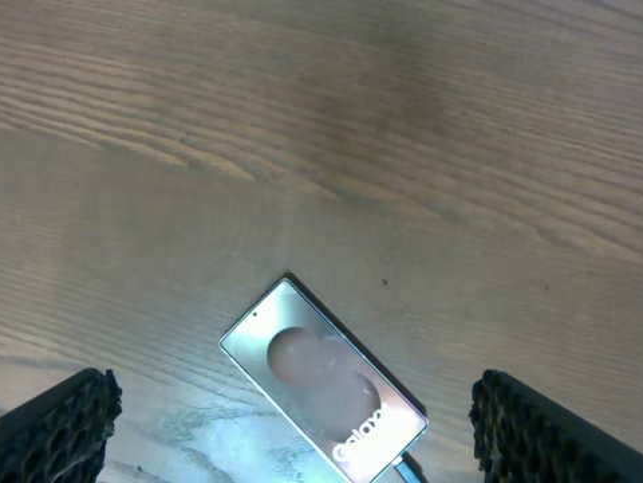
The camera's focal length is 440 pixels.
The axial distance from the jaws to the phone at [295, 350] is 0.205 m.
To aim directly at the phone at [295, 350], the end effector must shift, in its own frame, down.
